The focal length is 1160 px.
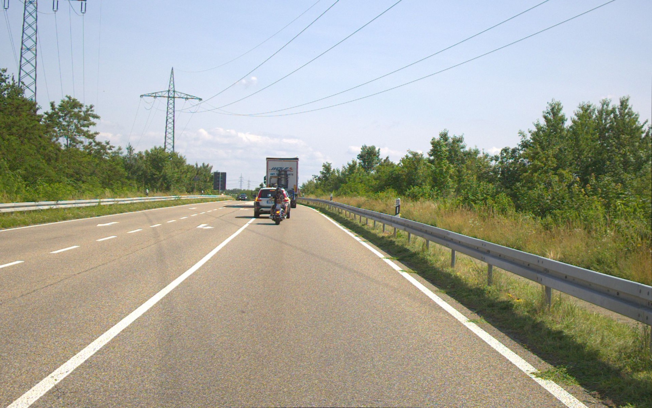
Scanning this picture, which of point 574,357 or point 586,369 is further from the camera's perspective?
point 574,357

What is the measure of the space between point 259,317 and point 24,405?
5810 mm

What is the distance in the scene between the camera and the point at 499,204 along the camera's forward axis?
1684 inches

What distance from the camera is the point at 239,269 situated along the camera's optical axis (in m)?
20.9

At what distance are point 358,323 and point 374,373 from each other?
336 centimetres

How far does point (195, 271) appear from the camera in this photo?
20567mm

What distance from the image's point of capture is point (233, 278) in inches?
755

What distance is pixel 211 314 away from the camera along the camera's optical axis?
13748mm

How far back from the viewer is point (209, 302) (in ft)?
49.9

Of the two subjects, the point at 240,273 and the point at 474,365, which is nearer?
the point at 474,365

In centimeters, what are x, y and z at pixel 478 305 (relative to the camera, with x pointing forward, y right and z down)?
(1514, 201, 137)

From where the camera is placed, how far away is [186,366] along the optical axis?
389 inches

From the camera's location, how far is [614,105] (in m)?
73.7

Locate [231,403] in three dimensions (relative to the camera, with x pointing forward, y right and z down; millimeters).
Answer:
(8169, -649, 1415)

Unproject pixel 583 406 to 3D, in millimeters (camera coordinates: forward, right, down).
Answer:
(8255, 1842, 1455)

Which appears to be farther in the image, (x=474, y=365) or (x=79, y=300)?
(x=79, y=300)

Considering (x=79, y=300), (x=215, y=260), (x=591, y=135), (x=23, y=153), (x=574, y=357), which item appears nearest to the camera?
(x=574, y=357)

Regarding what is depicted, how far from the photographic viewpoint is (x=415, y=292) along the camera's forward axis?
17.1 metres

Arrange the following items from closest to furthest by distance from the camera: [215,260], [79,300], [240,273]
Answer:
[79,300], [240,273], [215,260]

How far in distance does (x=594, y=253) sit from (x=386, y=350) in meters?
15.4

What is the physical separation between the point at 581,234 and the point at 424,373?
21.8 m

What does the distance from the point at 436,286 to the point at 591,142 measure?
52873 mm

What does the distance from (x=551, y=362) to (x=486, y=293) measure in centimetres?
588
